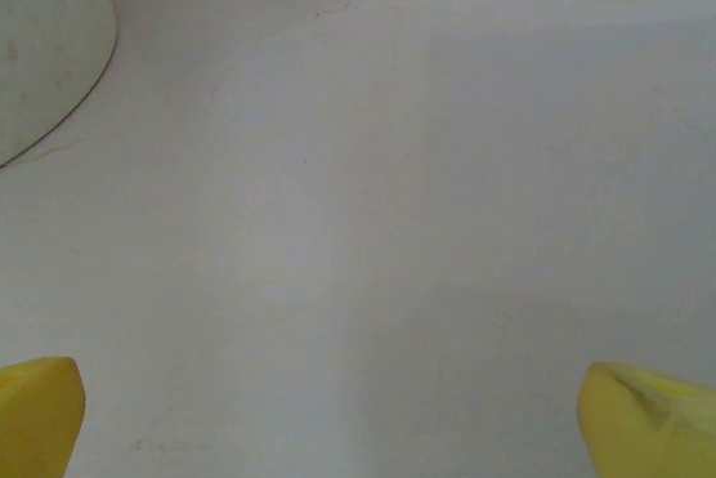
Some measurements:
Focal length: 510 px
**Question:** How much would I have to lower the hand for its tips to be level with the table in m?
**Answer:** 0.064 m

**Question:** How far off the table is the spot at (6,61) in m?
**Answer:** 0.043 m

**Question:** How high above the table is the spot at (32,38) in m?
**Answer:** 0.046 m

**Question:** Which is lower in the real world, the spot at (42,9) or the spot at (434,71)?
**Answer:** the spot at (434,71)

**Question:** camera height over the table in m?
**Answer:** 0.158 m

